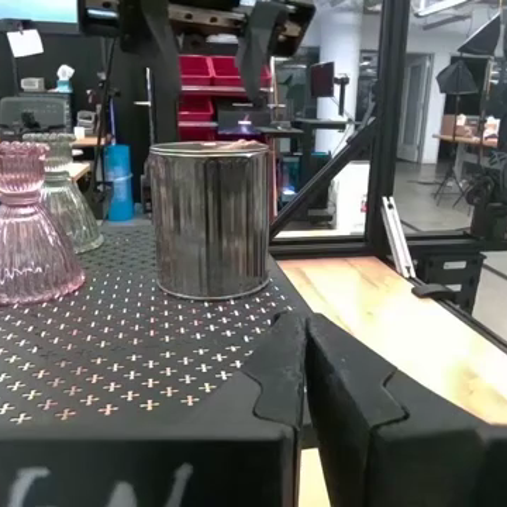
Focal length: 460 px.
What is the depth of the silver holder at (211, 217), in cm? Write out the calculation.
Real size ≈ 7.0 cm
Opposite edges: (154, 222), (268, 219)
Size in the image = √((268 − 154)² + (222 − 219)²) = 114 px
Distance from the camera = focal length × real size ÷ size in the image = 460 × 7.0 ÷ 114 = 28.2 cm
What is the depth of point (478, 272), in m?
0.876
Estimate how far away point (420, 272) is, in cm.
83.8
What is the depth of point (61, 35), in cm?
447.1
